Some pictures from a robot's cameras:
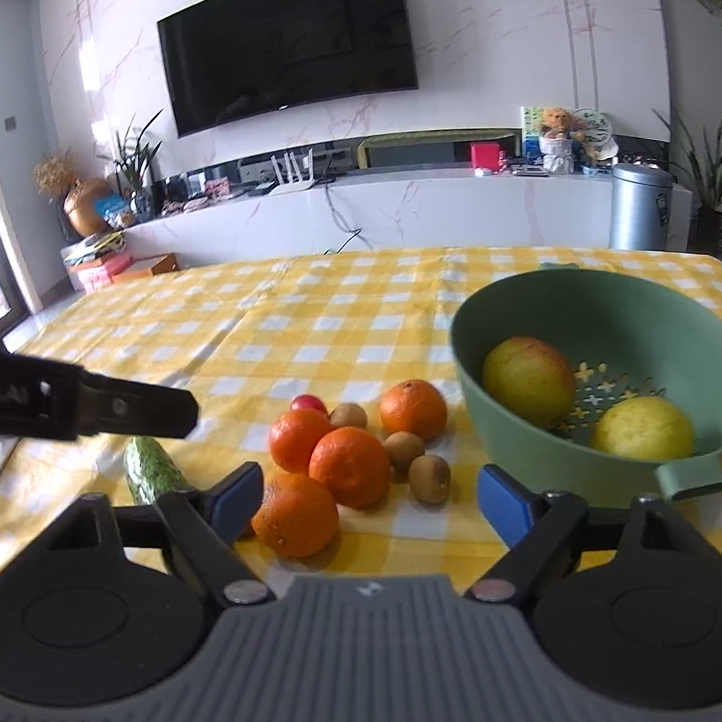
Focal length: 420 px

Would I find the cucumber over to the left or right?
Left.
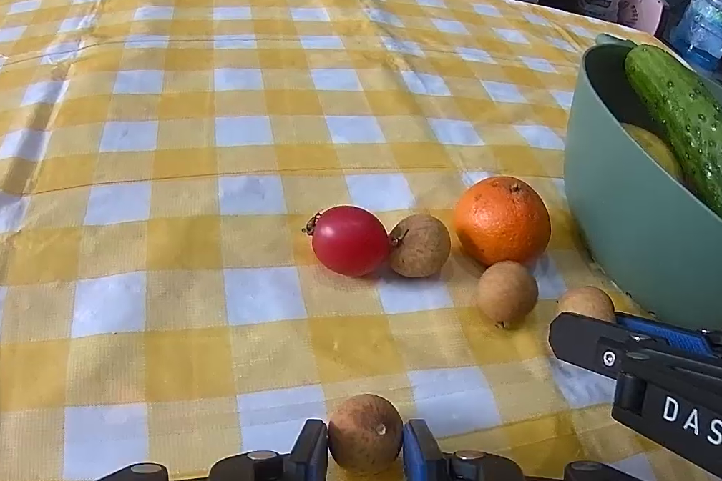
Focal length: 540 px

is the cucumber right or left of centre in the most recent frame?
Right.
